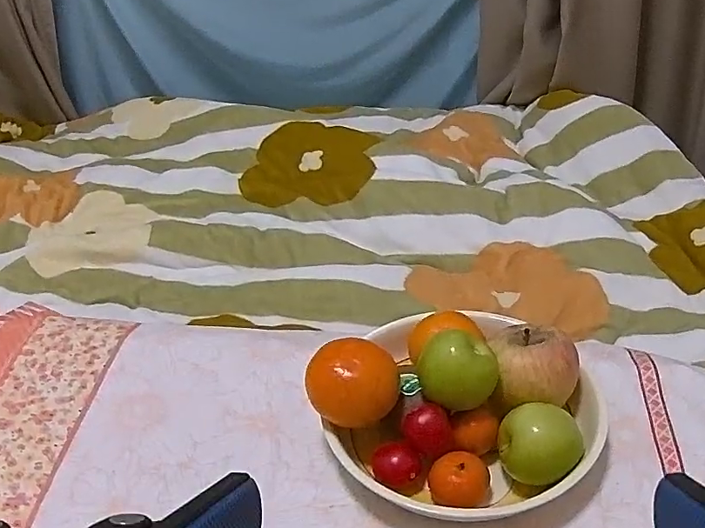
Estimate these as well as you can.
If you read the photo like a line of Hebrew text, does the smaller orange near (459, 481) come before or after the middle?
A) after
B) before

B)

To put the green apple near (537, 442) at the image centre by sliding the object itself, should it move left or right?
A) right
B) left

B)

